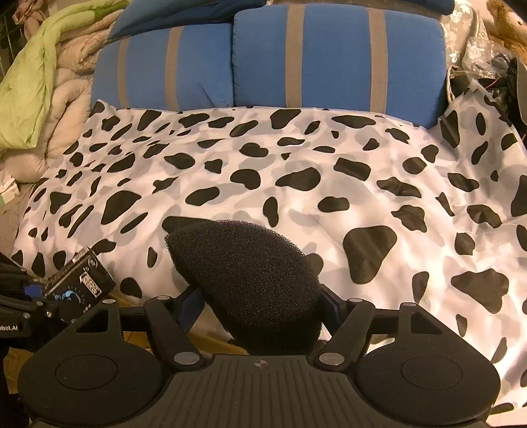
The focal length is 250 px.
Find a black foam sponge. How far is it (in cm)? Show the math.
Location: (259, 282)
Edges: (214, 313), (296, 246)
Apparent span = √((296 − 214)² + (313 − 246)²) = 106 px
Actual span ≈ 5.6 cm
Depth = focal length × actual span ÷ apparent span = 250 × 5.6 ÷ 106 = 13.2 cm
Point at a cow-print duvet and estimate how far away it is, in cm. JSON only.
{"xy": [398, 211], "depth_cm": 33.5}
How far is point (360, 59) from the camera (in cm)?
46.2
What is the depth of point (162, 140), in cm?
61.1
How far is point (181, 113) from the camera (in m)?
0.714
